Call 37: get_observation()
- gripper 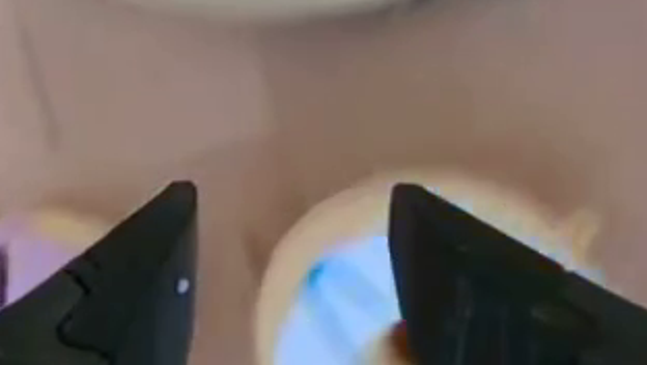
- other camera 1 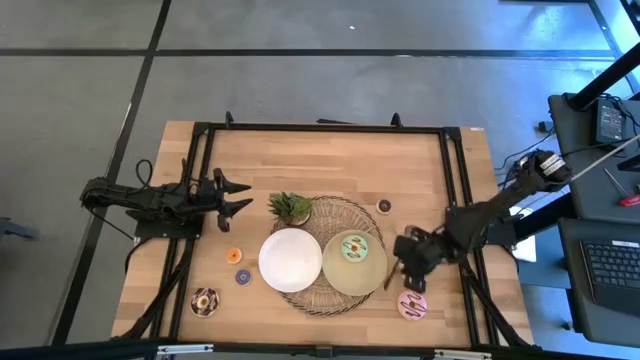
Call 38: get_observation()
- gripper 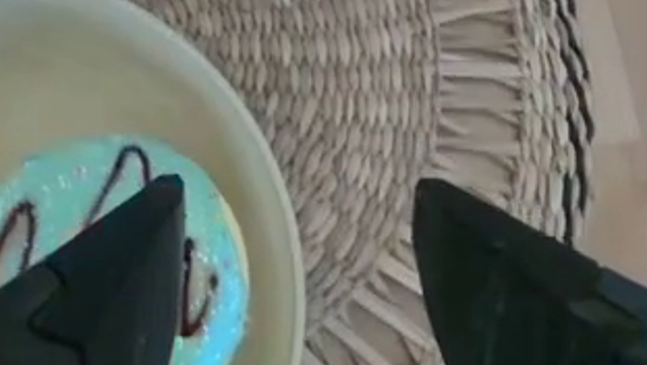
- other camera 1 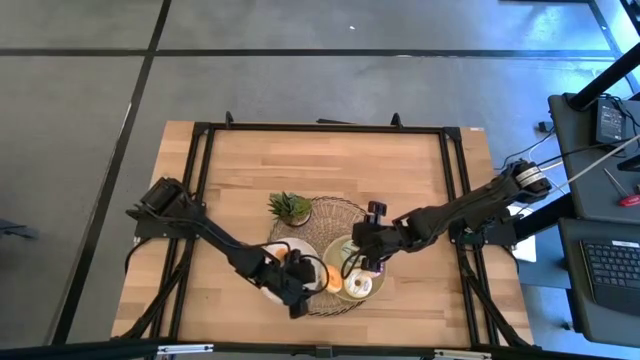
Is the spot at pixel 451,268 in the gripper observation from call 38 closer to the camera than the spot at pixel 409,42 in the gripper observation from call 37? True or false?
true
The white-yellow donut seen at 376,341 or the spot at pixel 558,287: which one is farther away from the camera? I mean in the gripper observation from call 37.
the white-yellow donut seen at 376,341
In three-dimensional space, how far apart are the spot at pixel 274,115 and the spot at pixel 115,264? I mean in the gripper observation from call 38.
around 0.168 meters
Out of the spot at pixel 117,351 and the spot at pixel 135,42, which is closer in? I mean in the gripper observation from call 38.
the spot at pixel 117,351
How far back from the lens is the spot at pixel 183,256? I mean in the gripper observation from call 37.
around 0.088 meters
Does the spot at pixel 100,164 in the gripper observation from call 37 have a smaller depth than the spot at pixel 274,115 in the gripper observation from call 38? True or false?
true
